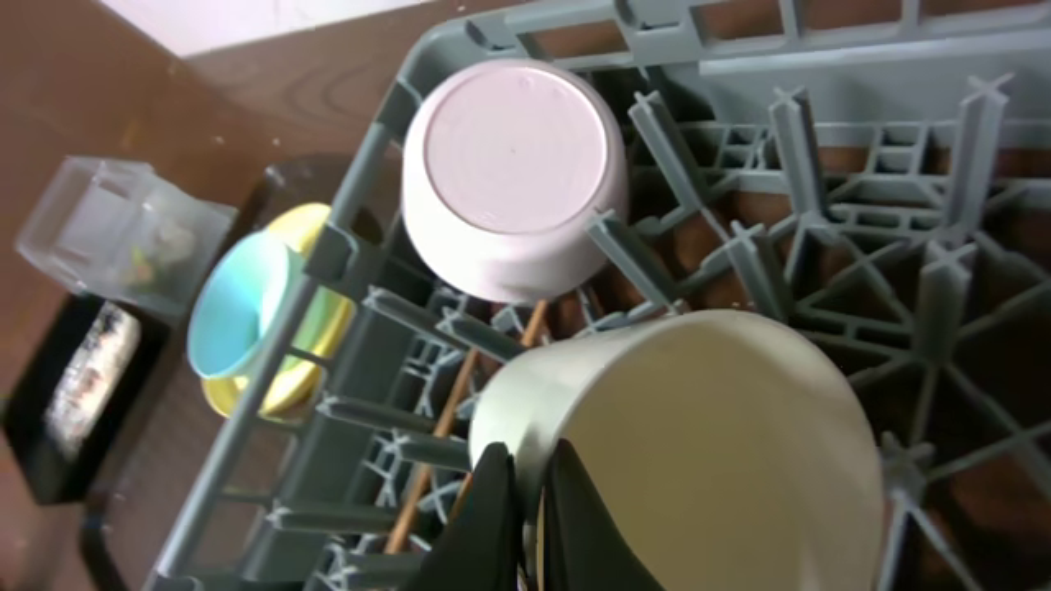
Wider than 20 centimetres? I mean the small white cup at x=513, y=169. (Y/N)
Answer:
N.
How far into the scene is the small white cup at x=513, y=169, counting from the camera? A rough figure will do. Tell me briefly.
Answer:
The small white cup at x=513, y=169 is at a depth of 23 centimetres.
